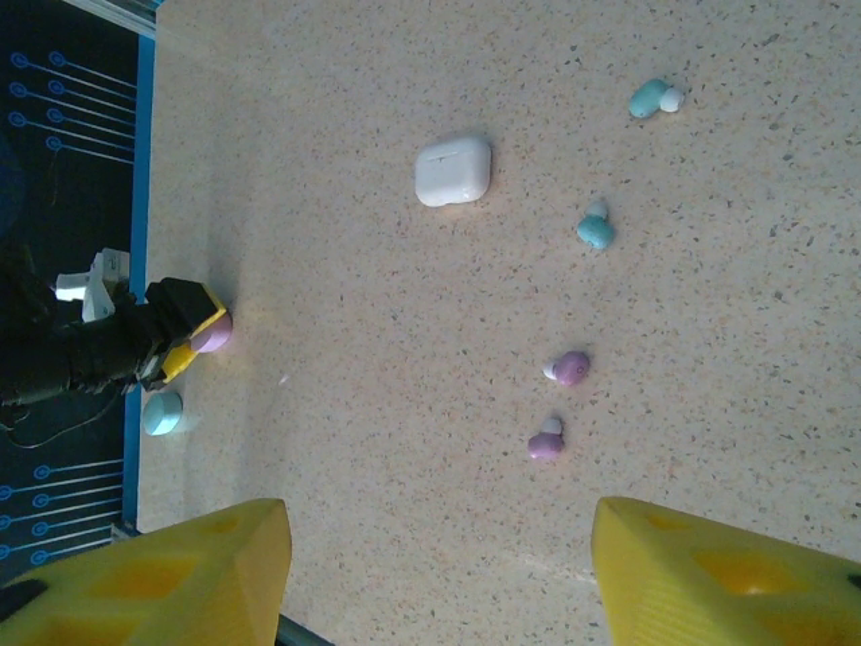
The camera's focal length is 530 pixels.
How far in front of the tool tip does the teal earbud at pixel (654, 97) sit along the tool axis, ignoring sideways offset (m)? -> 0.242
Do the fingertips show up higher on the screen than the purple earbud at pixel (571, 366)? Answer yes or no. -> No.
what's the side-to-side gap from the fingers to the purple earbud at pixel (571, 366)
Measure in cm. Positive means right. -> +7.9
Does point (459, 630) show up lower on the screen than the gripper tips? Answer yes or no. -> Yes.
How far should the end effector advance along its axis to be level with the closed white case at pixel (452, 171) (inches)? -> 11.8
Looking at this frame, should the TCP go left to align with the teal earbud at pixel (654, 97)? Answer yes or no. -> No.
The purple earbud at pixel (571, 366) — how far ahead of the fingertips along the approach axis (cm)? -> 19.9
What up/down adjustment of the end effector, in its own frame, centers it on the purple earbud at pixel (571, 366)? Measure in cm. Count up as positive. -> -8.4
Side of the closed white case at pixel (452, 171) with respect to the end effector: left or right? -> right
